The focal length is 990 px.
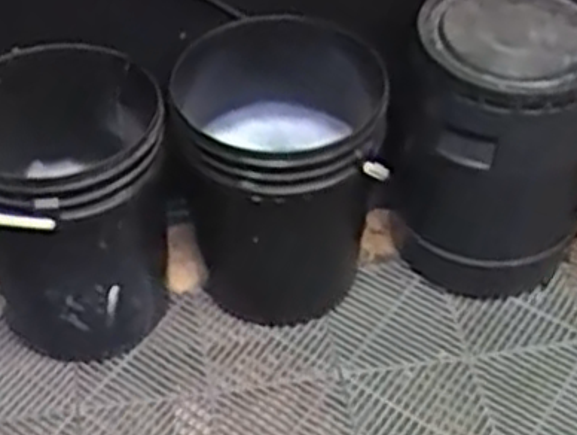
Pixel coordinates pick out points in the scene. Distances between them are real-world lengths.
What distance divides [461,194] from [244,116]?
0.35 m

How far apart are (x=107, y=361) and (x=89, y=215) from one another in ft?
1.00

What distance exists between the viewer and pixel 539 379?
1.52 meters

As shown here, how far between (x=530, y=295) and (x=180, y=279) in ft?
1.83

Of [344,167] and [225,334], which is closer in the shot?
[344,167]

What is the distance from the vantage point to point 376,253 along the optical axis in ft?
5.56

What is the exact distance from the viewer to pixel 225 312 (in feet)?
5.18

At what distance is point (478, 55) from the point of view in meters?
1.38

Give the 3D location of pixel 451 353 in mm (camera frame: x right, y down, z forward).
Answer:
(251, 210, 1535)

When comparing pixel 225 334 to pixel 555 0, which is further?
pixel 225 334

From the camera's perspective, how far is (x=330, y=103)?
4.880ft

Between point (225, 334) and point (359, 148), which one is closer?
point (359, 148)

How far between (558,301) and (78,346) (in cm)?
75.8

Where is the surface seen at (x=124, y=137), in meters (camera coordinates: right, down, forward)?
(-0.246, -0.119, 1.483)

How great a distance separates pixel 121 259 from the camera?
54.16 inches

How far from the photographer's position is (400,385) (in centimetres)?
150.0

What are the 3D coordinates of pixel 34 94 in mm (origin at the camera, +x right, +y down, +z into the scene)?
(-367, -177, 1432)

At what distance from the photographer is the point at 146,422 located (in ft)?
4.72

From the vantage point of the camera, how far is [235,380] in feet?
4.97

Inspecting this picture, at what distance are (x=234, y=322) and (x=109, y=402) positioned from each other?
0.793 ft

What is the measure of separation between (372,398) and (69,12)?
2.311 ft
